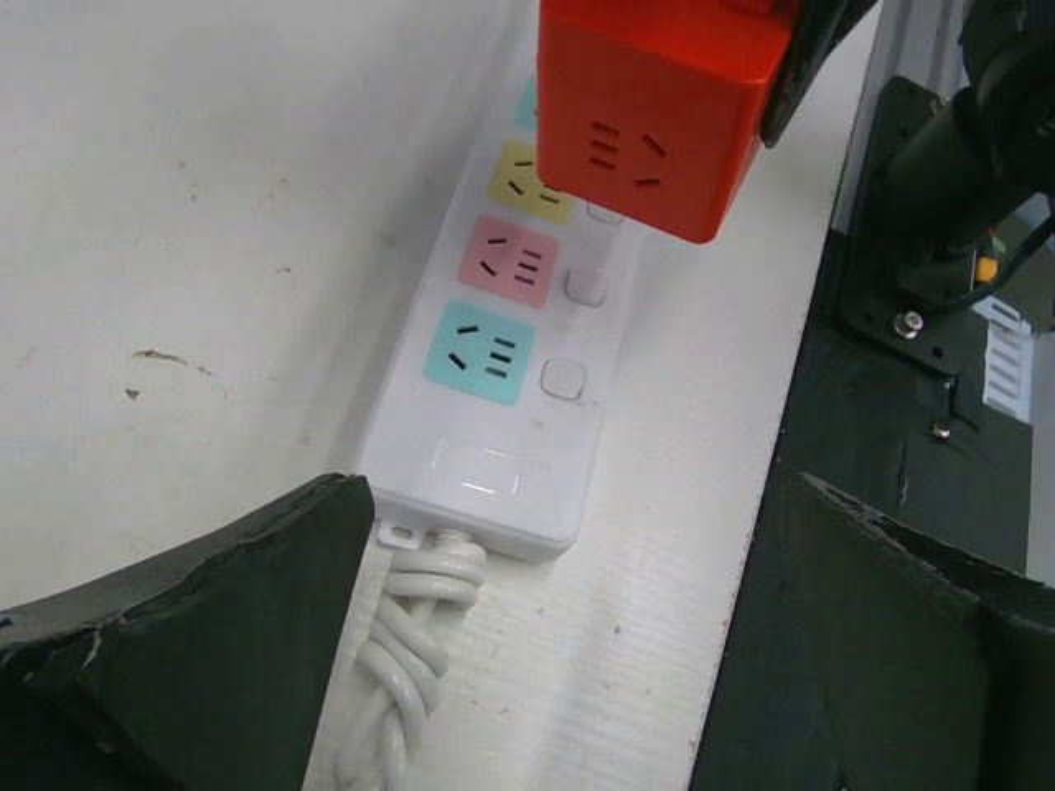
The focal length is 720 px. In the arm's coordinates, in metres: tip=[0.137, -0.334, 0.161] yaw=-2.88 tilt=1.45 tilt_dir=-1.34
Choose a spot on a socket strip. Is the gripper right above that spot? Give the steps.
Socket strip: pixel (477, 454)
Spot straight below the gripper: (498, 635)
Gap right in the image: about -0.015 m
Gap up in the image: about 0.049 m
Image right, in the arm's axes = (cos(yaw), sin(yaw)) = (cos(-2.88), sin(-2.88)) = (-0.966, -0.259)
Image up, in the arm's axes = (-sin(yaw), cos(yaw)) = (0.259, -0.966)
Move = gap right * image right + gap up * image up = -0.015 * (-0.966, -0.259) + 0.049 * (0.259, -0.966) = (0.027, -0.043) m
New position = tip + move = (0.137, -0.334) + (0.027, -0.043) = (0.164, -0.377) m
Length of the move = sqrt(0.027^2 + (-0.043)^2) = 0.051 m
Lined up (within 0.02 m)? 0.051 >= 0.02, so no
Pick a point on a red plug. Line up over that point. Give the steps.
Red plug: pixel (656, 66)
Spot straight below the gripper: (498, 635)
Gap right in the image: about 0.012 m
Gap up in the image: about 0.096 m
Image right, in the arm's axes = (cos(yaw), sin(yaw)) = (cos(-2.88), sin(-2.88)) = (-0.966, -0.259)
Image up, in the arm's axes = (-sin(yaw), cos(yaw)) = (0.259, -0.966)
Move = gap right * image right + gap up * image up = 0.012 * (-0.966, -0.259) + 0.096 * (0.259, -0.966) = (0.013, -0.096) m
New position = tip + move = (0.137, -0.334) + (0.013, -0.096) = (0.150, -0.430) m
Length of the move = sqrt(0.013^2 + (-0.096)^2) = 0.097 m
Already lined up (within 0.02 m)? 0.097 >= 0.02, so no
